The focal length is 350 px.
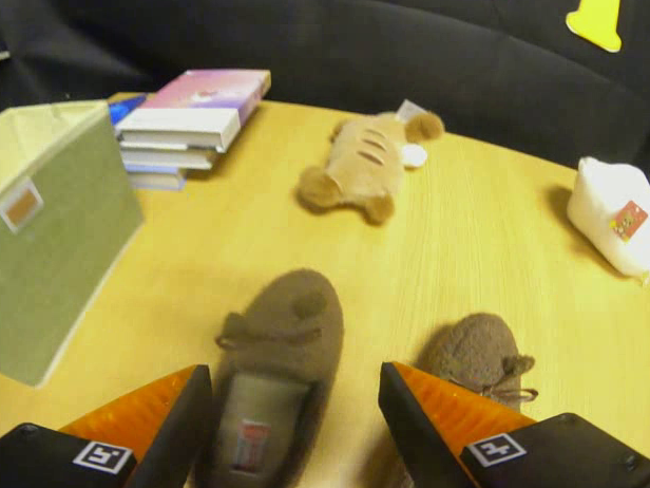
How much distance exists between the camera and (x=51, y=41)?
536 mm

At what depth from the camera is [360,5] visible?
0.478 meters

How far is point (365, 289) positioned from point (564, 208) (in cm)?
37.3

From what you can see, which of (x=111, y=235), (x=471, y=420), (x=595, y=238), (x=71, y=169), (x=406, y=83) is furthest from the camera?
(x=406, y=83)

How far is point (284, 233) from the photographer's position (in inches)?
15.40

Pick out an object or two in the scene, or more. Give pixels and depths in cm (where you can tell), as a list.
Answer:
- white pouch (617, 216)
- green fabric storage box (8, 235): 17.4 cm
- wooden table (510, 229): 41.3 cm
- plush toy (367, 161): 39.8 cm

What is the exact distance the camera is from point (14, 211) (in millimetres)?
176

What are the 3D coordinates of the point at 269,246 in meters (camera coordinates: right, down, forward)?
(-0.061, 0.004, 0.378)

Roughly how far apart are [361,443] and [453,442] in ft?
0.649

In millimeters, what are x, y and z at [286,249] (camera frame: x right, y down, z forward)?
(-42, 7, 376)

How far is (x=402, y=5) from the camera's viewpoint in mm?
465

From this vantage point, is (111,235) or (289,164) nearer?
(111,235)

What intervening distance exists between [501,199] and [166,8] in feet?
2.510

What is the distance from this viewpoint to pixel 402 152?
0.459 metres

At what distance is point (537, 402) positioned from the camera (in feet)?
0.839

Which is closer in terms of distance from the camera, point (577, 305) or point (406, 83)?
point (577, 305)

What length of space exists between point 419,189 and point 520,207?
0.521 ft

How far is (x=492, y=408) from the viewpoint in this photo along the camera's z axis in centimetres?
9.7
